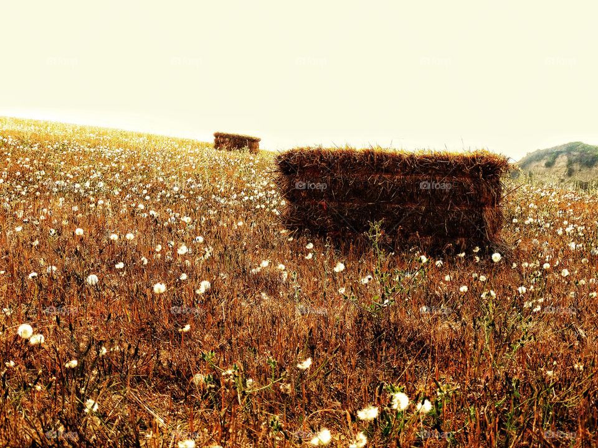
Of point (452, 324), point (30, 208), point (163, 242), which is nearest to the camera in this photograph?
point (452, 324)

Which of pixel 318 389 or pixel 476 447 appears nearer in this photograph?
pixel 476 447

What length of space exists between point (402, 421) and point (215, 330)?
1.79 meters

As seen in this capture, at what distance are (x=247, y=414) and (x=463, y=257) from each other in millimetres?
4723

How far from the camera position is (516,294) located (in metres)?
3.95

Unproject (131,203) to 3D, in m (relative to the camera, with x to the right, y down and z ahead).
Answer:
(-3.47, -0.43, 8.48)

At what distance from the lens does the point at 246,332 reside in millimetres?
3227

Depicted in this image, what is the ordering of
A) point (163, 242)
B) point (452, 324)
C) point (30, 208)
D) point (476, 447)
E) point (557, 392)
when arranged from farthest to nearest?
point (30, 208) → point (163, 242) → point (452, 324) → point (557, 392) → point (476, 447)

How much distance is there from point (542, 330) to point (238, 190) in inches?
331

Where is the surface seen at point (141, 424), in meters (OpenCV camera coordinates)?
(-0.89, 1.13, 2.31)

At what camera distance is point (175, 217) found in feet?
23.7

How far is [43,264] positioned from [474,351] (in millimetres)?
4496

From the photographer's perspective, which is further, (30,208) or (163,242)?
(30,208)

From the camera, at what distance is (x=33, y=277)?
420 cm

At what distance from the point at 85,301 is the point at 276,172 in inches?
154

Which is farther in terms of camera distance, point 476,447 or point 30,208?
point 30,208

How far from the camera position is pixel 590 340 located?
3.10 metres

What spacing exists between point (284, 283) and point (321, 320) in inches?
42.5

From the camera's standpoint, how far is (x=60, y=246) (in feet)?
17.6

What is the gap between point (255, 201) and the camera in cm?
925

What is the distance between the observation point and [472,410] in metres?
2.05

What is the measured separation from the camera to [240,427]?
223 centimetres

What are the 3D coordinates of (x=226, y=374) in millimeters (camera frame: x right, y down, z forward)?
(-469, 972, 2650)
